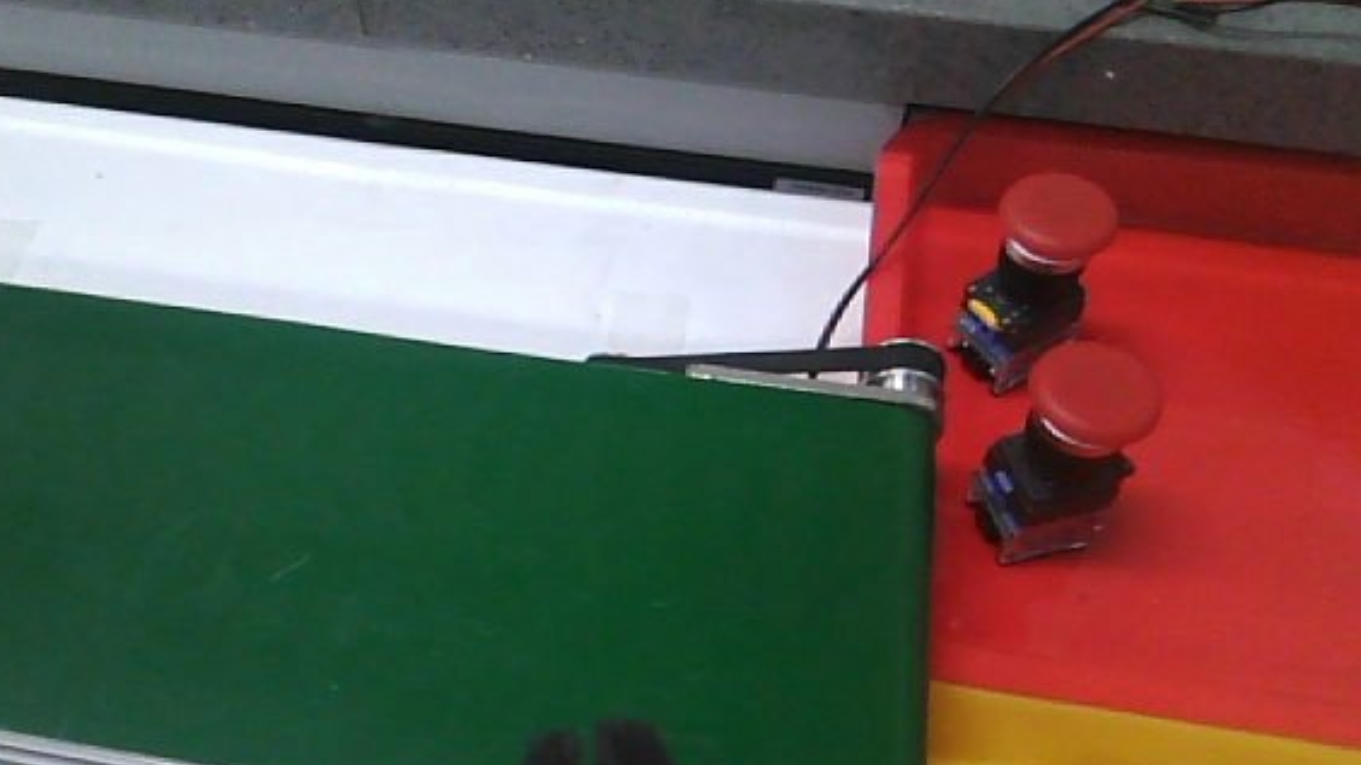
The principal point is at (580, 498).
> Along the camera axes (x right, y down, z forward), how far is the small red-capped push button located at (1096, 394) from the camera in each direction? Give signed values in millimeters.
153, -31, 354
